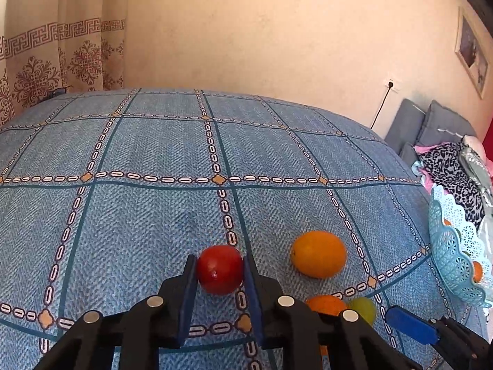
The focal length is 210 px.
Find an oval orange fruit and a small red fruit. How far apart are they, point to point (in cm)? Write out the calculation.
Oval orange fruit: pixel (319, 254), depth ~ 13.2 cm
Small red fruit: pixel (220, 270), depth ~ 10.9 cm
Difference in the image plane ~ 6.7 cm
Depth difference = 13.2 - 10.9 = 2.3 cm
Straight-line distance = sqrt(difference in the image plane**2 + depth difference**2) = sqrt(6.7**2 + 2.3**2) = 7.1 cm
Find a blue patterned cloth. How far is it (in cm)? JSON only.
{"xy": [152, 150], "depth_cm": 21.2}
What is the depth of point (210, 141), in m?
0.24
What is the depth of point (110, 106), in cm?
27.4
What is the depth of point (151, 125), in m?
0.25
